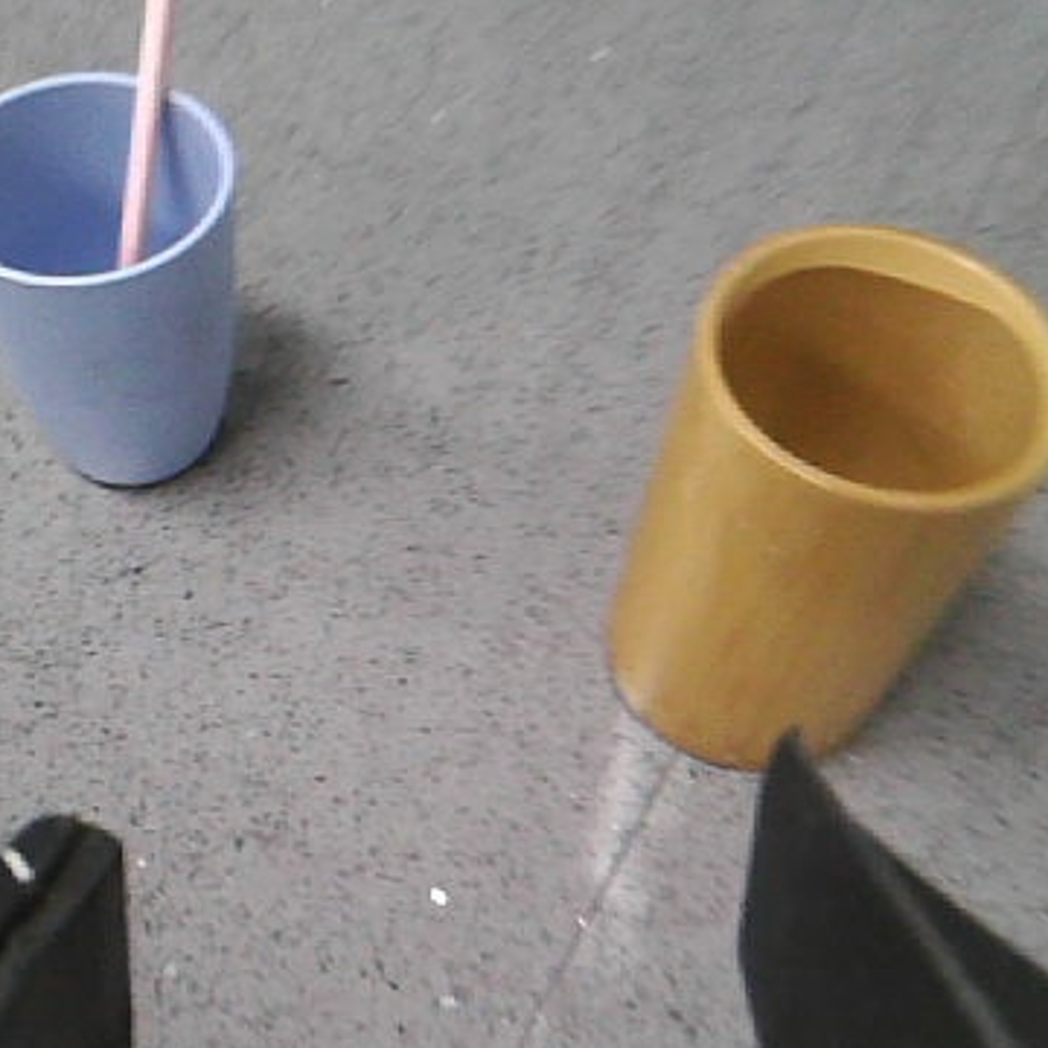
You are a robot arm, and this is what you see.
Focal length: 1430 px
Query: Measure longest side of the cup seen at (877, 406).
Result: about 5.8 inches
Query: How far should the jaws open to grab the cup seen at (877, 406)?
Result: about 3.0 inches
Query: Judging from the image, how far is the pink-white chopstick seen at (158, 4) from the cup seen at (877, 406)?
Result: about 8.3 inches
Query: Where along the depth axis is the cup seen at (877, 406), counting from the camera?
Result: about 14.3 inches
